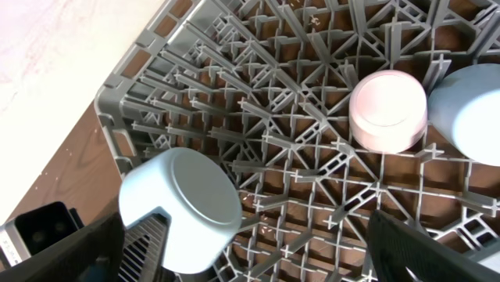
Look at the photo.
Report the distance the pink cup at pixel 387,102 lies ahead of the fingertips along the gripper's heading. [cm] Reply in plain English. The gripper's remaining advance to be level with the pink cup at pixel 387,102 is 12.9 centimeters.
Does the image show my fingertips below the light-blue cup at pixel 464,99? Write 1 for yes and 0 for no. 1.
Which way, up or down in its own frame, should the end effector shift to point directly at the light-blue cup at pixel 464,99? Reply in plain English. In the gripper's frame, pointing straight at the light-blue cup at pixel 464,99 requires the gripper to move up.
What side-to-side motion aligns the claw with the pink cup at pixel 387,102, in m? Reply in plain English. The sideways correction needed to align the end effector with the pink cup at pixel 387,102 is 0.114 meters right.
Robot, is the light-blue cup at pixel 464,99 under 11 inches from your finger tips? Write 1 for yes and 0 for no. 1
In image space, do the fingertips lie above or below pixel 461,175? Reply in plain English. In the camera image, the fingertips are below pixel 461,175.
